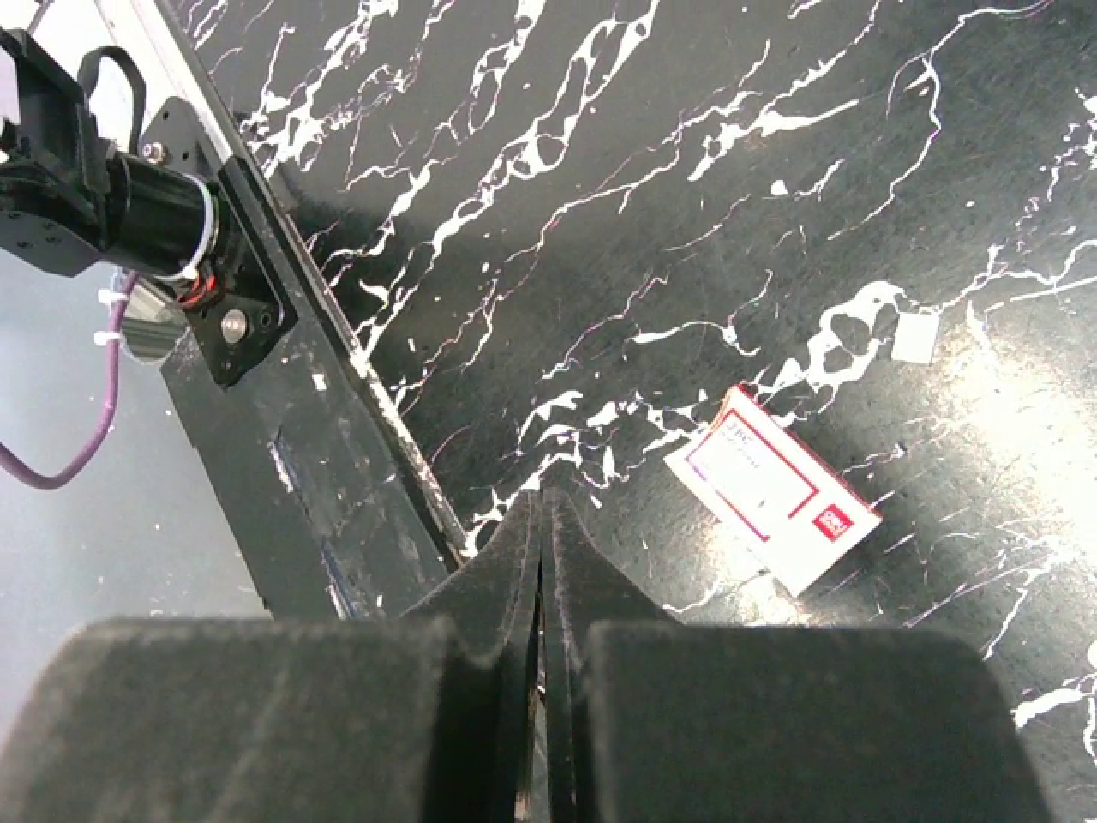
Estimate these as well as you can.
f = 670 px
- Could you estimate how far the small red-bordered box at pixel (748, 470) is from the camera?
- 24.1 cm, roughly.
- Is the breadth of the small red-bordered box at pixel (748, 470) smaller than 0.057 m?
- yep
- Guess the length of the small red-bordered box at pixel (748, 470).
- I'd put the small red-bordered box at pixel (748, 470) at 6.2 cm.
